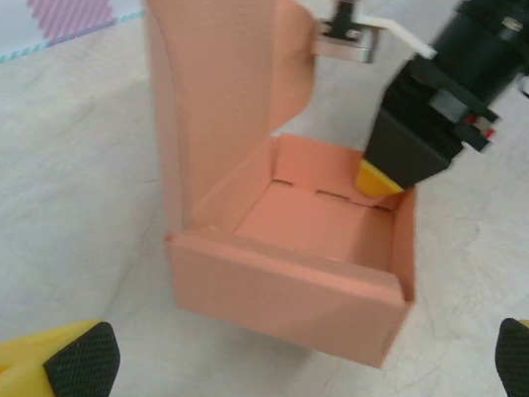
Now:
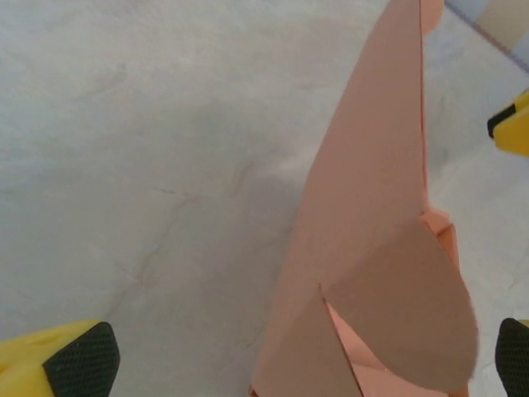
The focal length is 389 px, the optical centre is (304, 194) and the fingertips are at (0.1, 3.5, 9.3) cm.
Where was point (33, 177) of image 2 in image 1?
[40, 201]
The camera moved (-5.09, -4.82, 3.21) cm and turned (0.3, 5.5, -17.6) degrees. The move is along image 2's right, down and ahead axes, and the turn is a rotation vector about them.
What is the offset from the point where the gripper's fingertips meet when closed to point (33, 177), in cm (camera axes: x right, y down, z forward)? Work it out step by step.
Match in image 1: (40, 201)
Lens distortion: small
Without the rotation = (40, 201) rotated by (-0.3, -5.5, 17.6) degrees = (-7, 112)
Disparity in y = 112 − 177 = -65 px
Pixels from centre = 112 − 194 = -82 px
Depth = (focal length × move down − pixels from centre × move ahead) / disparity = (389 × (-4.82) − (-82) × 3.21) / (-65) = (-1874.98 − (-263.22)) / (-65) = -1611.76 / (-65) = 24.8 cm
Right of the camera ≈ -17.5 cm
Down from the camera ≈ -1.1 cm
From the fingertips = (right, down, depth) − fingertips = (-17.5, -1.1, 24.8) − (0.1, 3.5, 9.3) = (-17.6, -4.6, 15.5) cm
Between the fingers? no
